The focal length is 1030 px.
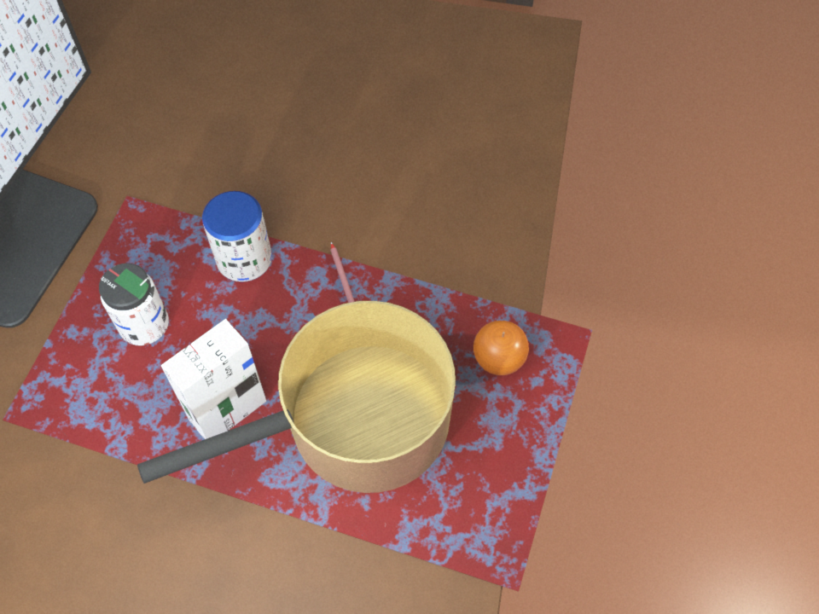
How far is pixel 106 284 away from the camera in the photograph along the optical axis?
123.4 centimetres

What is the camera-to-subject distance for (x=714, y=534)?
6.222 feet

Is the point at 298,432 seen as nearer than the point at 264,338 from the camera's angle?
Yes

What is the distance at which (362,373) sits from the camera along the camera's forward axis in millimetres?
1291

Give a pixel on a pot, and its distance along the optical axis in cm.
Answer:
[351,400], 127.4 cm

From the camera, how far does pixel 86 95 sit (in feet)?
4.94

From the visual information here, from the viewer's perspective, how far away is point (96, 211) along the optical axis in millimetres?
1409

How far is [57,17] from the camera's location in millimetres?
1310

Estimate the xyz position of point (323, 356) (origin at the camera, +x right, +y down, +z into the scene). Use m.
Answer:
(-0.107, 0.061, 1.286)

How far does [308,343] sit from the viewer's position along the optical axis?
48.39 inches

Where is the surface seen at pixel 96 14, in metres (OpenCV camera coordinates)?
(-0.479, -0.449, 1.582)

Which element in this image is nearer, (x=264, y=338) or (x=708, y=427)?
(x=264, y=338)

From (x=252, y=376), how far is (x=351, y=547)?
228mm

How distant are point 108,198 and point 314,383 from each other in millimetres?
408

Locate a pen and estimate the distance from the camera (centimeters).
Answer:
(341, 274), 135.4 centimeters

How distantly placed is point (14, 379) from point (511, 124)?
75.6 cm

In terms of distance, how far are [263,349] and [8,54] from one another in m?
0.47

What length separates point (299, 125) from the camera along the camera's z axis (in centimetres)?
148.0

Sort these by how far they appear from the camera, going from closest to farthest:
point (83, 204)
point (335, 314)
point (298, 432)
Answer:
point (298, 432)
point (335, 314)
point (83, 204)
